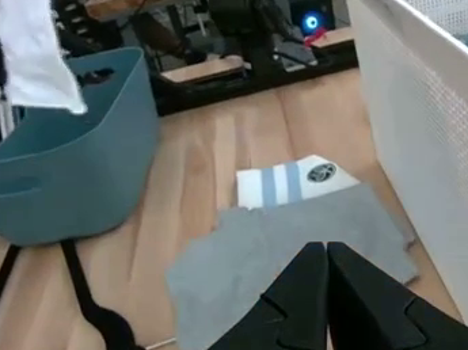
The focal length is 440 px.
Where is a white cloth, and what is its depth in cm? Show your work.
Location: (301, 179)
Edge pixels: (237, 193), (343, 169)
Size in pixels = sqrt((343 - 237)^2 + (193 - 169)^2) = 109 px
Physical size ≈ 12.0 cm
Depth = focal length * physical size / size in pixels = 440 * 12.0 / 109 = 48.4 cm
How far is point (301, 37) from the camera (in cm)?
72.4
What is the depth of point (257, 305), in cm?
7.3
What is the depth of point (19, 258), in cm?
47.6
